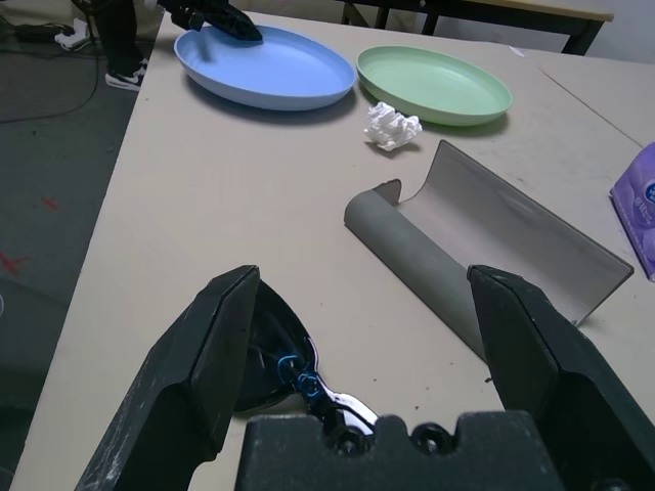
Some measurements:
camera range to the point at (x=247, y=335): 4.5 inches
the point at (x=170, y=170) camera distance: 11.7 inches
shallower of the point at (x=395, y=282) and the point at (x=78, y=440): The point at (x=78, y=440)
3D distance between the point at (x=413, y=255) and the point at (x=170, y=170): 7.3 inches
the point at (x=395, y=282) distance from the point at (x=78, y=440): 7.2 inches
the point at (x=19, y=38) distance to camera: 79.3 inches
